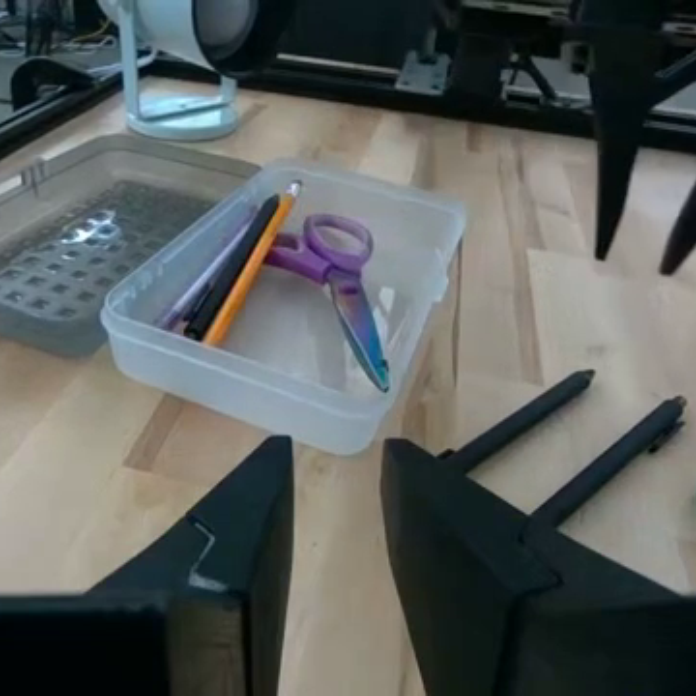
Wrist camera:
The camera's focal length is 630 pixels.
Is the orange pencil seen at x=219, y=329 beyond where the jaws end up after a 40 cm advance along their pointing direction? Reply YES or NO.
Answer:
NO
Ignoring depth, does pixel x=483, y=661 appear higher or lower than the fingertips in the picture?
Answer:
lower
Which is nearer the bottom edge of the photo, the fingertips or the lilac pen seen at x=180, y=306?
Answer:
the fingertips
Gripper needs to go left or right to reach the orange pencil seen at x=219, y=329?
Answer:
left
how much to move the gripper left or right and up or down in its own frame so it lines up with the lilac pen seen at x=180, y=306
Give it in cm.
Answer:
left 6.3 cm, then down 3.1 cm
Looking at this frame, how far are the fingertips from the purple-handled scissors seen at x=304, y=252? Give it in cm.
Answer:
approx. 26.1 cm
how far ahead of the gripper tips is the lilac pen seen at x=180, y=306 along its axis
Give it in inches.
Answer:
approx. 8.4 in
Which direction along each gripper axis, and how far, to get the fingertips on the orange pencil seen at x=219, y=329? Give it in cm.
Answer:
left 4.1 cm, then down 3.8 cm, then forward 19.7 cm
